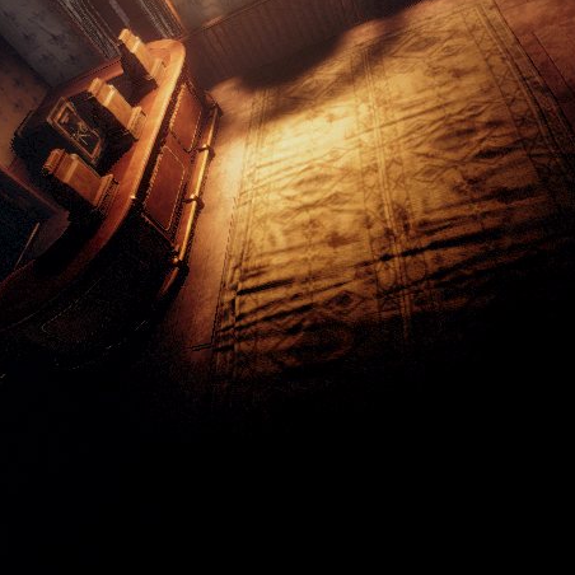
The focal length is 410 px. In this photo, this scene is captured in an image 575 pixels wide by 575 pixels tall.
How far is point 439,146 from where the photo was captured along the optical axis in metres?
3.97

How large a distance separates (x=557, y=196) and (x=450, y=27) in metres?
3.24

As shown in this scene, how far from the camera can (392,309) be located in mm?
3229

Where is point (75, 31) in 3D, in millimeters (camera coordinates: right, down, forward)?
(-3217, -3940, 6476)

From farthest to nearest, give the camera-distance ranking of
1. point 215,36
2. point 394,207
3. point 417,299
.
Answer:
point 215,36
point 394,207
point 417,299

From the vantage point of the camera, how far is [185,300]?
443 centimetres

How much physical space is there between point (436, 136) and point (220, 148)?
3082 millimetres

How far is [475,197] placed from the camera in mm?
3460

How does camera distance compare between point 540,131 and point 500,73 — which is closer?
point 540,131

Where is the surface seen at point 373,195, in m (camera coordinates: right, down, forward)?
(0.87, -0.93, 4.01)

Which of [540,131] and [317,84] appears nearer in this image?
[540,131]

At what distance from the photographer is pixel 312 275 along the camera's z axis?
12.4ft

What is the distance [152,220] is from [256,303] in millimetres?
1504

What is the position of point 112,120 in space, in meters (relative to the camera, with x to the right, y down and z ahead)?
(-1.88, -1.82, 4.57)

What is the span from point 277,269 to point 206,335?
0.93 m

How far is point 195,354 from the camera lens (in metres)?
3.96

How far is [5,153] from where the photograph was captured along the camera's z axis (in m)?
6.35

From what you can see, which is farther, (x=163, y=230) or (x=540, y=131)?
(x=163, y=230)

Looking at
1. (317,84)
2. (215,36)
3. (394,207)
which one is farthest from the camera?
(215,36)

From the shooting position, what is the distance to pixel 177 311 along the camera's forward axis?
440 cm

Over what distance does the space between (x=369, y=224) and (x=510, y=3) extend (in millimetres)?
3714

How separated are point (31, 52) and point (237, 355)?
6.57m

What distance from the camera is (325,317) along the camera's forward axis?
3482mm
